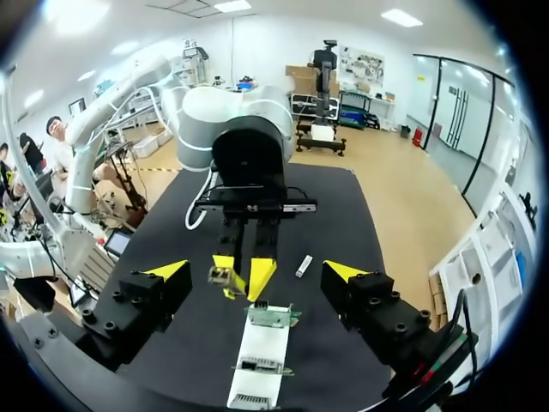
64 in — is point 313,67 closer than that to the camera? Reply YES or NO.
NO

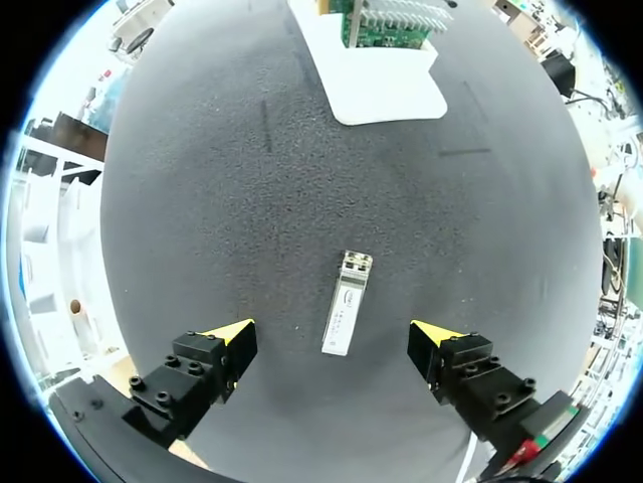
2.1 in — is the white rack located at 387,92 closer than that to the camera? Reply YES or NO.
NO

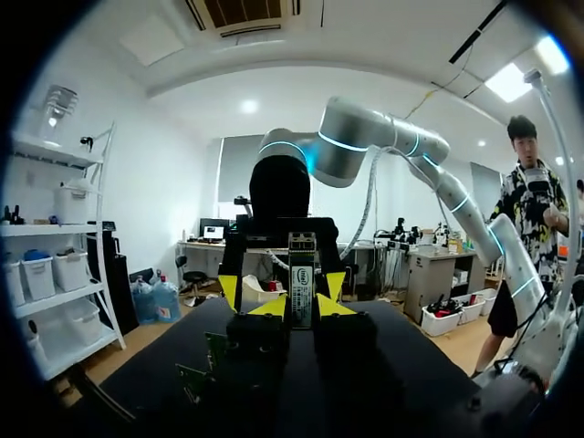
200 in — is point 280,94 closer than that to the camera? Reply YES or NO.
YES

